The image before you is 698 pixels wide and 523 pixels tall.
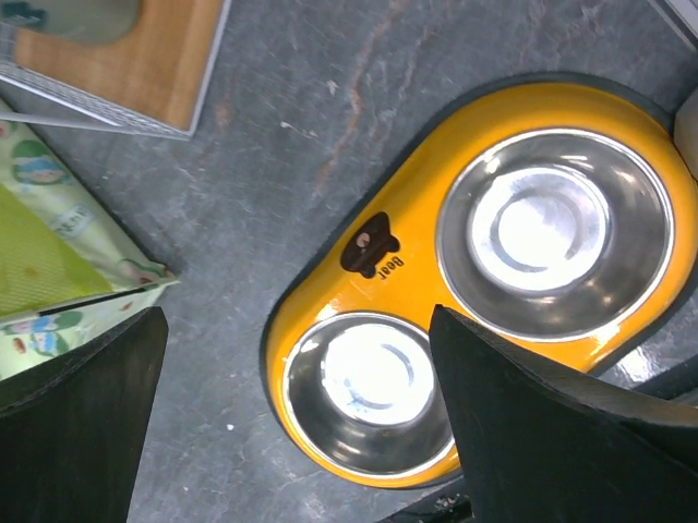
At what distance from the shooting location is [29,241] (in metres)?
0.364

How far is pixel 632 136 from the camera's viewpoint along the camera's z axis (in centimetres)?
30.2

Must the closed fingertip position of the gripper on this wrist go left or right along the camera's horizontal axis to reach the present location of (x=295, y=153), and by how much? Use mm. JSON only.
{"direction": "left", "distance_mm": 28}

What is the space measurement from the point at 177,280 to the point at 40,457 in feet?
1.165

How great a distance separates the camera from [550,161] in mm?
327

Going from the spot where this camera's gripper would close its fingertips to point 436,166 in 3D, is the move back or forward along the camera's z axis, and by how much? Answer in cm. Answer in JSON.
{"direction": "forward", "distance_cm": 17.8}

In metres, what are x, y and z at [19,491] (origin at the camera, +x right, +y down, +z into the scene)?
(-0.051, 0.036, 0.067)

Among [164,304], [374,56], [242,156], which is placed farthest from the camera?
[164,304]

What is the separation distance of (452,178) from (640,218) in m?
0.123

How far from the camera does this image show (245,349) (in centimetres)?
42.8

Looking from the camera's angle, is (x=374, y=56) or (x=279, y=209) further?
(x=279, y=209)

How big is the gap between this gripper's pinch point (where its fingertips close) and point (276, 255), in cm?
26.1

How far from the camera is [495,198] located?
340 mm

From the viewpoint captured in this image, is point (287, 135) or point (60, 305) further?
point (287, 135)

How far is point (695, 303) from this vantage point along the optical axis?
34.8cm

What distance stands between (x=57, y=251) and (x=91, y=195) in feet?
0.267

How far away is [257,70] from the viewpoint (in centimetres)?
37.6

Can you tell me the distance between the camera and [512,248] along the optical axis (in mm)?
352

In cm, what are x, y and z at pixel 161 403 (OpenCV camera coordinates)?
(-19.1, 14.5, 46.0)

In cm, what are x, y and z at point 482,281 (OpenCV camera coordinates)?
(9.5, 1.5, 34.8)

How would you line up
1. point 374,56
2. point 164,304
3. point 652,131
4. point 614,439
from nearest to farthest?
point 614,439 < point 652,131 < point 374,56 < point 164,304

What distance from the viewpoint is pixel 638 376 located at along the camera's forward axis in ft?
1.199

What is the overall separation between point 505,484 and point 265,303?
33.4cm

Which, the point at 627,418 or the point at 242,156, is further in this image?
the point at 242,156

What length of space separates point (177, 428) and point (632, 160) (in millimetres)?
447

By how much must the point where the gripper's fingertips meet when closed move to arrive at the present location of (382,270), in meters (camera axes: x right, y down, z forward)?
(0.040, -0.011, 0.192)

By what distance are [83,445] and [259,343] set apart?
34.0 centimetres
